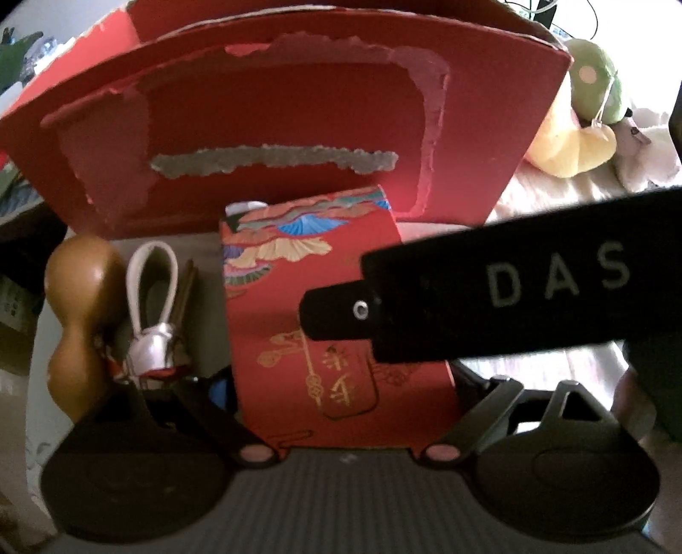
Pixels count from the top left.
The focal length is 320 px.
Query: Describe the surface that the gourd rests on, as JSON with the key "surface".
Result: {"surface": "flat, pale whitish-grey surface"}
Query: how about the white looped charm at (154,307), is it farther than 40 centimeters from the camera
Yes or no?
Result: No
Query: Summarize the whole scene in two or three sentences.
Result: A red box with torn, scuffed patches stands behind a smaller red item decorated with colourful fan shapes and gold designs. To the left are a brown gourd and a white looped charm, and some plush toys sit in the background on the right. Black gripper parts fill the bottom of the view, and a black bar with the letters DAS reaches in from the right.
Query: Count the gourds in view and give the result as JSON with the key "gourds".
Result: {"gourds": 1}
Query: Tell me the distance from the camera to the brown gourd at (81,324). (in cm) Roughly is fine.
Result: 13 centimeters
